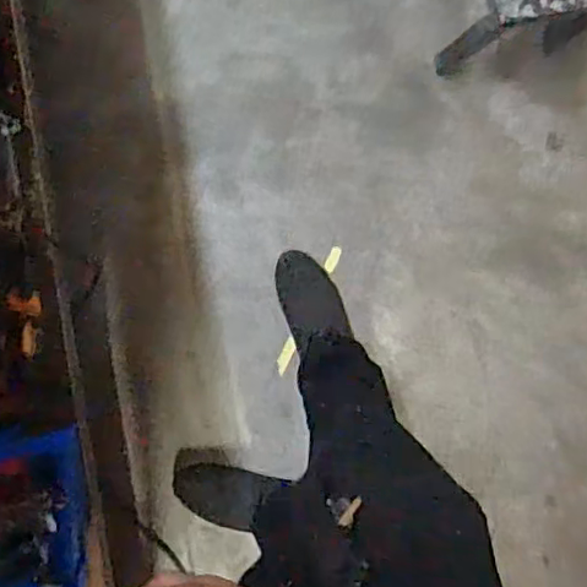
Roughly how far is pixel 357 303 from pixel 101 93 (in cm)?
55.4

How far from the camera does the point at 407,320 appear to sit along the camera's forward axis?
4.010 ft

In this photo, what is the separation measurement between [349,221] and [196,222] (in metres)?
0.257

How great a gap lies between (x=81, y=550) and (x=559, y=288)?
0.876m

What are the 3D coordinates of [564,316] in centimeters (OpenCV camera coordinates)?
(46.3, 3.7, 127.0)

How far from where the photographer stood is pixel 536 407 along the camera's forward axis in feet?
4.097

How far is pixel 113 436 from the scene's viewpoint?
1.165 metres

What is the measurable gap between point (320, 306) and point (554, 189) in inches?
18.36

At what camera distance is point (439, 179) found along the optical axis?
3.987 ft

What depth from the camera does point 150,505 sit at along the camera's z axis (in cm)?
117.3

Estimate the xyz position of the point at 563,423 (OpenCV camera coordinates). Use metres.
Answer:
(0.449, 0.215, 1.252)

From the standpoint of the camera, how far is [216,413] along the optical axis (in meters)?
1.178

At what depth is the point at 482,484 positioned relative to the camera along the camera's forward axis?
1.221 m

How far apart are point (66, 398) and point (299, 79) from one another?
63.2 cm

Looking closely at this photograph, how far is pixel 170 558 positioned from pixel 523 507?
1.918 feet

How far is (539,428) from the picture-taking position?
49.13 inches

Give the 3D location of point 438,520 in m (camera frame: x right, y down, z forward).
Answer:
(0.133, 0.209, 0.694)

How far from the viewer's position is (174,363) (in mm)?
1179
